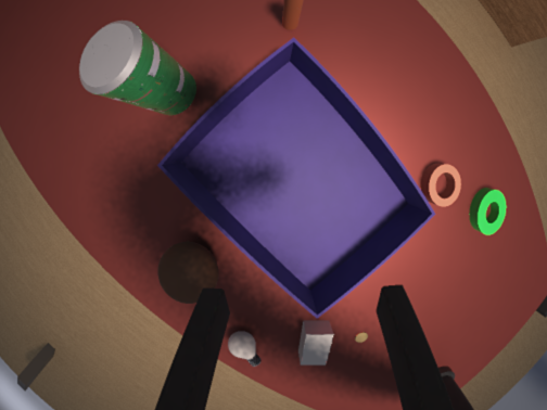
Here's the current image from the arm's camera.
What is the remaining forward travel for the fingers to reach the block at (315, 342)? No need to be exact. Roughly 124 mm ahead of the tips.
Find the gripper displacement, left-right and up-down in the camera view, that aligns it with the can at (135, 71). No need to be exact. Move 102 mm to the left and 98 mm up.
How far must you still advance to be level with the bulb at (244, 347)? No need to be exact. Approximately 112 mm.
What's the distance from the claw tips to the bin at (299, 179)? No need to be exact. That's about 189 mm.
